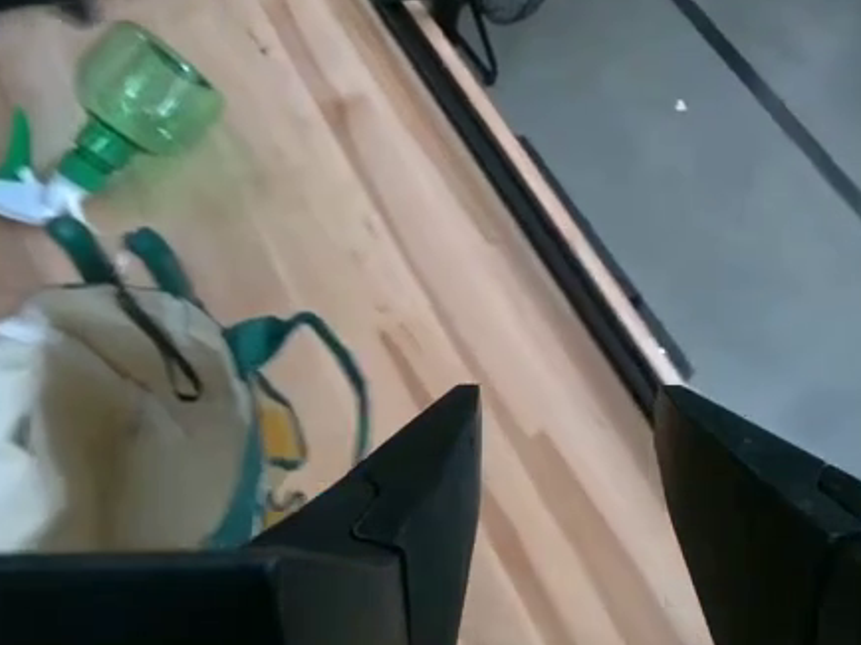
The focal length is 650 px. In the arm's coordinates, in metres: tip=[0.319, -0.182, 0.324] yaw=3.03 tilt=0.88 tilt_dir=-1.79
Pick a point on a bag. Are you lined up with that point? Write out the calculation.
Bag: pixel (120, 423)
Where the gripper would land, going straight down: (466, 594)
Offset right in the picture ≈ -0.210 m
Offset up in the picture ≈ 0.084 m
Picture right, in the arm's axes = (cos(yaw), sin(yaw)) = (cos(3.03), sin(3.03)) = (-0.994, 0.111)
Picture up, in the arm's axes = (-sin(yaw), cos(yaw)) = (-0.111, -0.994)
Move = offset right · picture right + offset up · picture up = -0.210 · (-0.994, 0.111) + 0.084 · (-0.111, -0.994) = (0.199, -0.107) m
Target = tip + move = (0.319, -0.182) + (0.199, -0.107) = (0.518, -0.289) m
Length of the move = √(0.199² + (-0.107)²) = 0.226 m
Lined up (within 0.02 m)? 0.226 ≥ 0.02, so no
